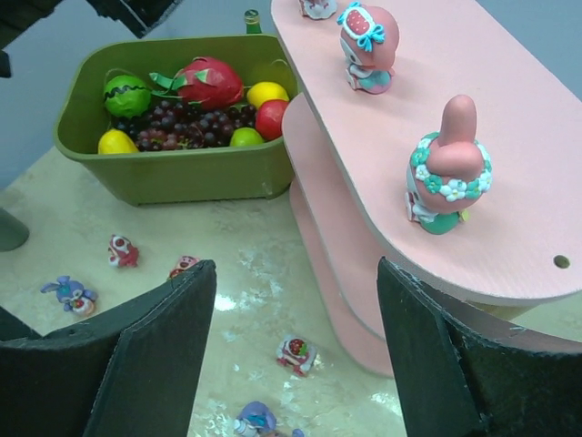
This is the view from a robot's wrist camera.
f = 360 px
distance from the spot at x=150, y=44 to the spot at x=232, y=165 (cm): 31.0
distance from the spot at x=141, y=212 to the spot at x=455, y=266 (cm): 59.0
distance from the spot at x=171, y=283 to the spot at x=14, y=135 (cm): 78.8
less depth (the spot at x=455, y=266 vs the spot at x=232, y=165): spot at x=455, y=266
